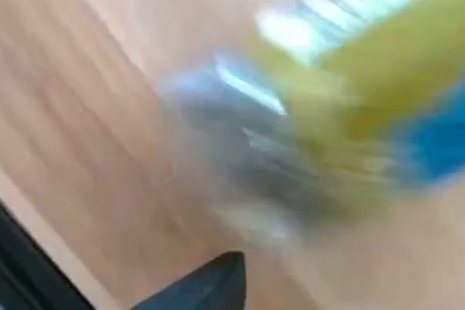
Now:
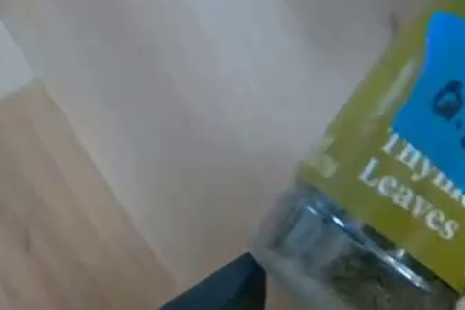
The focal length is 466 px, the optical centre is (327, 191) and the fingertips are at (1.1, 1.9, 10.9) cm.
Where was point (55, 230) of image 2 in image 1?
[68, 83]
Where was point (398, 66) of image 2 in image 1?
out of view
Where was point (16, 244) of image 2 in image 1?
[34, 99]
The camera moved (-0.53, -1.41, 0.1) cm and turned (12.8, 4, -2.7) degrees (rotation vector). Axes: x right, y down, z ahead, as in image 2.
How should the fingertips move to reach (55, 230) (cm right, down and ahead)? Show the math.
Match in image 1: (68, 83)
Lens distortion: small
With the camera's turn undone = (68, 83) rotated by (-12.8, -4, 2.7) degrees = (35, 174)
Shift in y = 174 - 230 = -56 px
Pixels from centre = 174 - 191 = -17 px
Depth = (focal length * move down - pixels from centre * move ahead) / shift = (466 * (-1.41) - (-17) * 0.1) / (-56) = (-657.06 - (-1.7)) / (-56) = -655.36 / (-56) = 11.7 cm
Right of the camera = (x - centre x) * depth / focal length = (55 - 327) * 11.7 / 466 = -6.8 cm
Down from the camera = (y - centre y) * depth / focal length = (230 - 191) * 11.7 / 466 = 1.0 cm
Offset = (right, down, depth) - fingertips = (-6.8, 1.0, 11.7) - (1.1, 1.9, 10.9) = (-7.9, -0.9, 0.8) cm
Would the fingertips close on that exact spot? no
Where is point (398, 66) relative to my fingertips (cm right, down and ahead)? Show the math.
Match in image 1: out of view, so can't triangulate
Estimated depth ≈ 9.0 cm
Right of the camera = (x - centre x) * depth / focal length = (398 - 327) * 9.0 / 466 = 1.4 cm
Down from the camera = (y - centre y) * depth / focal length = (66 - 191) * 9.0 / 466 = -2.4 cm
Offset = (right, down, depth) - fingertips = (1.4, -2.4, 9.0) - (1.1, 1.9, 10.9) = (0.3, -4.3, -1.9) cm
Would the fingertips close on that exact spot? no
